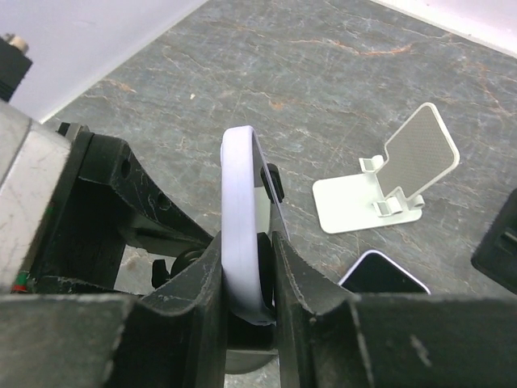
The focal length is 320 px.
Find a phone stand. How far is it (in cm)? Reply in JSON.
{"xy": [349, 202], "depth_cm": 35.2}
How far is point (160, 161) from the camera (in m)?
0.415
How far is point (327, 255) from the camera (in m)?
0.336
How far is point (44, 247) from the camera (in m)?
0.101
